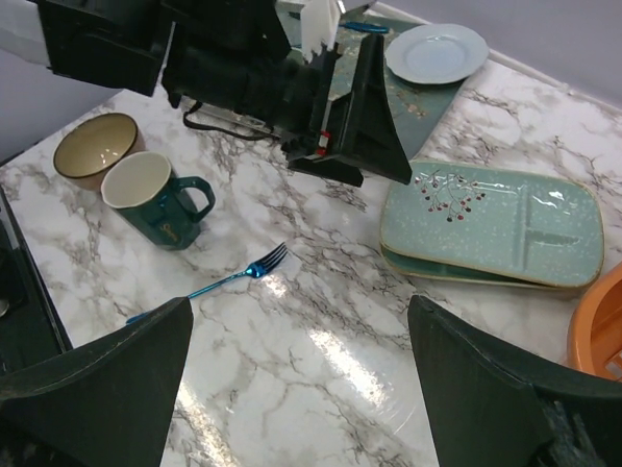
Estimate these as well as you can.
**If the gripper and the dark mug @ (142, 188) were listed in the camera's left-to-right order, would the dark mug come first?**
Yes.

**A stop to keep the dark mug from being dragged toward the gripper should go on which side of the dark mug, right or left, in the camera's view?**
Right.

